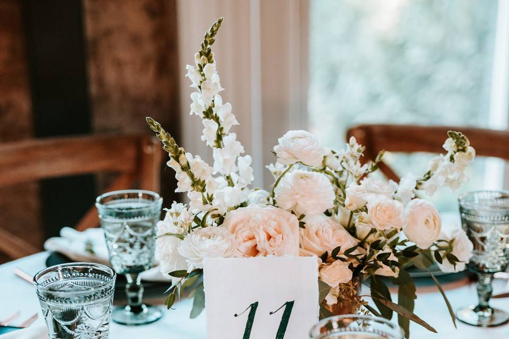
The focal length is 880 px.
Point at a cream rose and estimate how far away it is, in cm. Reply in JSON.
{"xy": [263, 231], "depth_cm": 91.4}
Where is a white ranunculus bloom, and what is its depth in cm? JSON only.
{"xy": [305, 193], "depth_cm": 91.3}
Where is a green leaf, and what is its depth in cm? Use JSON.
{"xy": [405, 313], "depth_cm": 93.4}
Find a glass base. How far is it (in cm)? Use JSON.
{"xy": [136, 317], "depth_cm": 108.7}
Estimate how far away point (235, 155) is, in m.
0.959
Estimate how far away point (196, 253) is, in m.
0.904
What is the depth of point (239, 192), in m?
0.954
